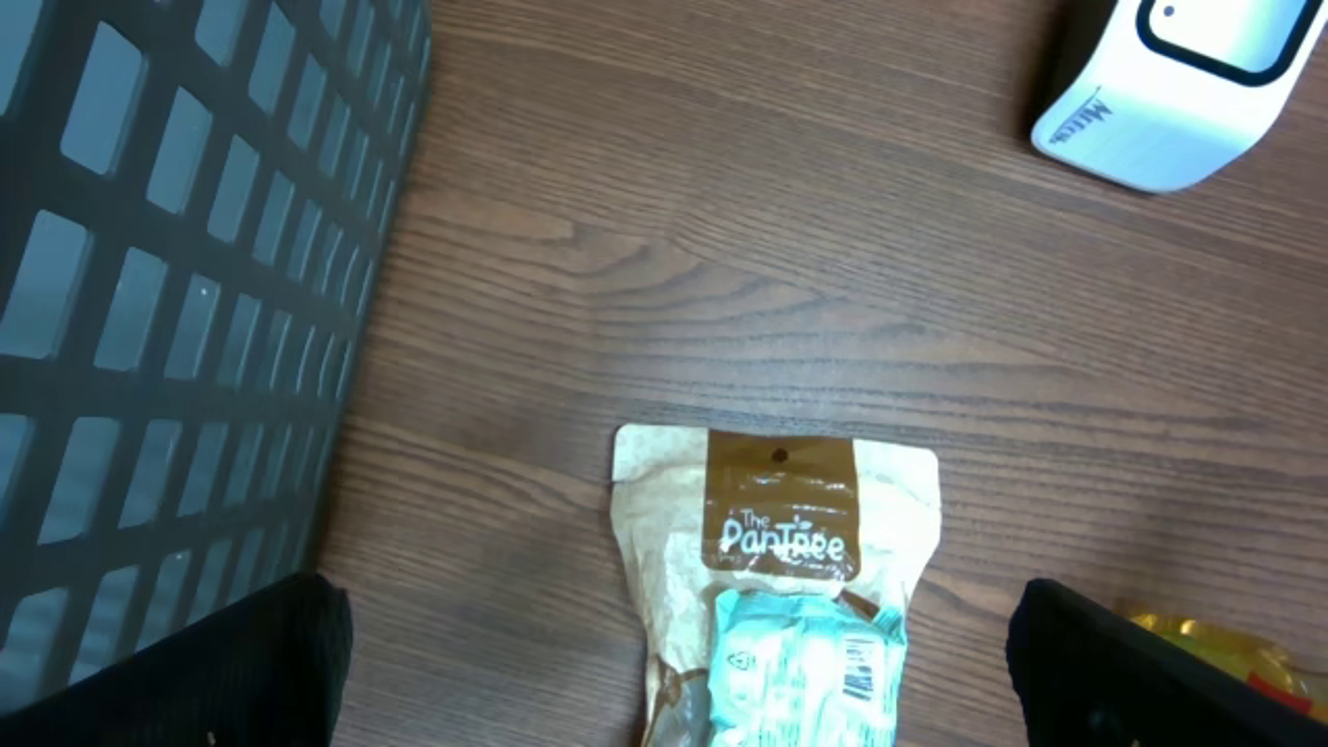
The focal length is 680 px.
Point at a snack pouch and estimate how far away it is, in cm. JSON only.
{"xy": [777, 530], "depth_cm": 29.6}
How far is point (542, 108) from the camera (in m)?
0.351
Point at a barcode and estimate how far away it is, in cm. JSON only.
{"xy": [860, 646], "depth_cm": 27.1}
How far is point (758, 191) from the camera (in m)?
0.352
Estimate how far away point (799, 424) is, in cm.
33.9
